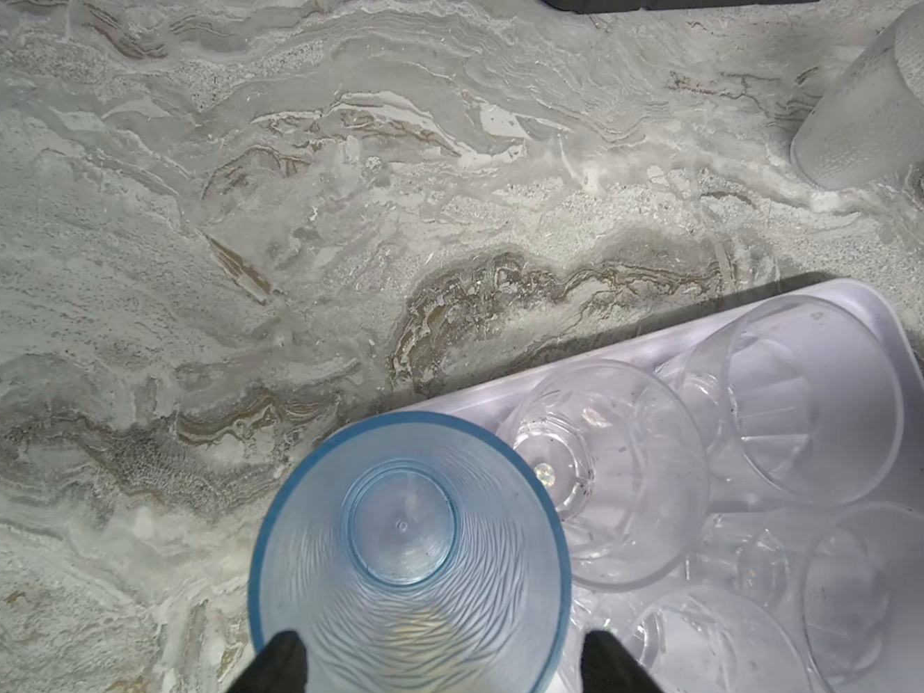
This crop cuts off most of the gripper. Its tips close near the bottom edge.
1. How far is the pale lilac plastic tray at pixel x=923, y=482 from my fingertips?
Around 35.8 cm to the pale lilac plastic tray.
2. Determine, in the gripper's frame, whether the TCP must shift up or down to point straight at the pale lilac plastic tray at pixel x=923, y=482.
The gripper should go down.
